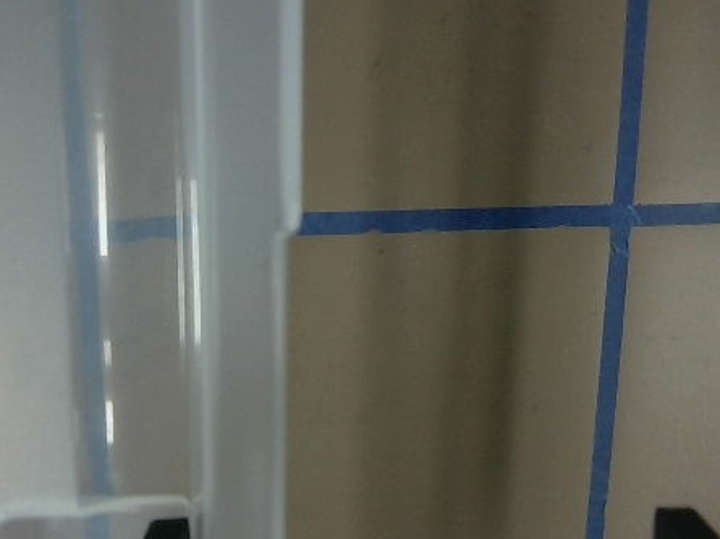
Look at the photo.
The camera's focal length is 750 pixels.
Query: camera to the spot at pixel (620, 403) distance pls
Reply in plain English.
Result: The depth is 14 in.
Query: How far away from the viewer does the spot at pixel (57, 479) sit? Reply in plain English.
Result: It's about 13 in away.
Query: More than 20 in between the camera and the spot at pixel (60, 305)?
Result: nope
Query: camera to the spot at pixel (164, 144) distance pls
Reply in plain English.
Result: I'd estimate 12 in.
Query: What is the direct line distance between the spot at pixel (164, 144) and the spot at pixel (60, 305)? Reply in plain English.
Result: approx 3 in
